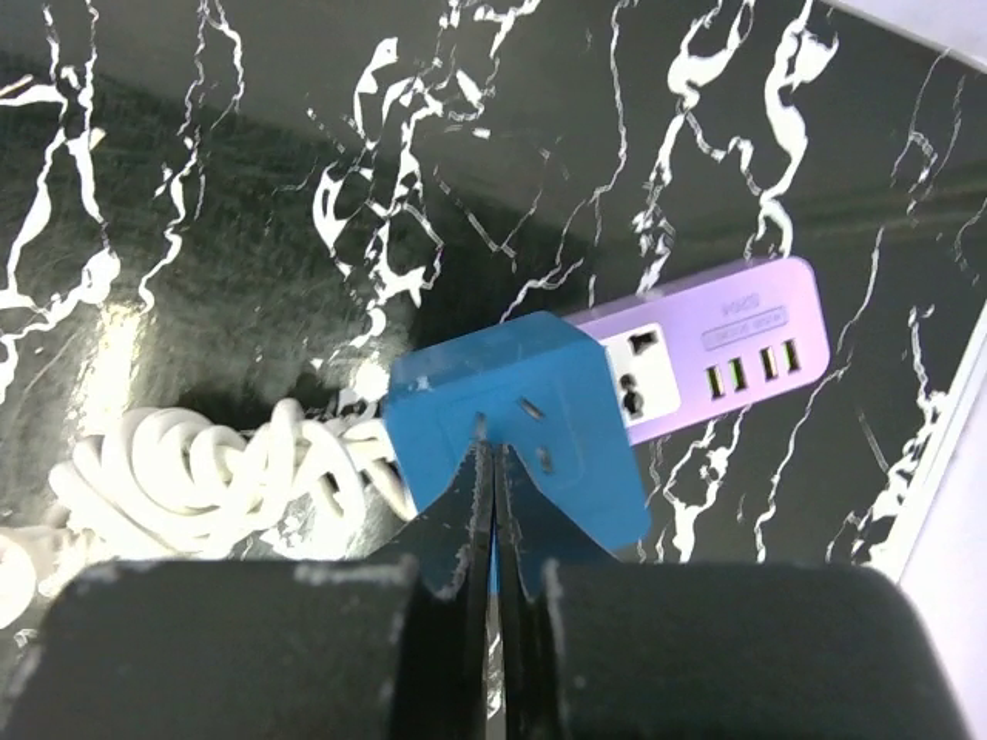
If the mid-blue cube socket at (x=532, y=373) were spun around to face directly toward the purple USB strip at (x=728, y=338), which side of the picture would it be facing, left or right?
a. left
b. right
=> b. right
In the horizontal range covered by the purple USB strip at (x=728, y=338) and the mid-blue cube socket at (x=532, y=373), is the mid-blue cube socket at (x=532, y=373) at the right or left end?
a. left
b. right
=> a. left
